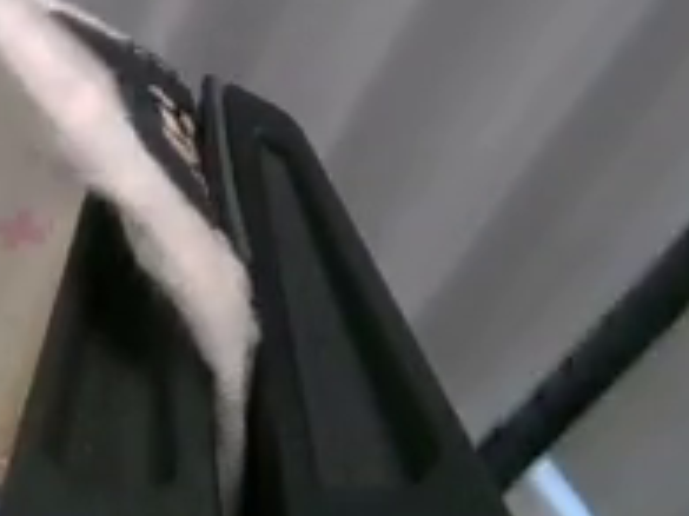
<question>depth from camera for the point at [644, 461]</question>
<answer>I'd say 151 centimetres.</answer>
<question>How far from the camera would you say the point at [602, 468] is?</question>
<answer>Somewhere near 154 centimetres.</answer>
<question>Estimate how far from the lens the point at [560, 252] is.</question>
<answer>Maybe 138 centimetres.</answer>
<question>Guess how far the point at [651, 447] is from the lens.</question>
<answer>Depth: 150 centimetres.</answer>
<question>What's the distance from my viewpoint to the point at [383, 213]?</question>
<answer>Roughly 143 centimetres.</answer>
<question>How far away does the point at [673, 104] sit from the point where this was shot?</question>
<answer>Roughly 126 centimetres from the viewpoint.</answer>
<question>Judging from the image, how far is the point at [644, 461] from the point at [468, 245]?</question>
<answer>I'd say 35 centimetres.</answer>
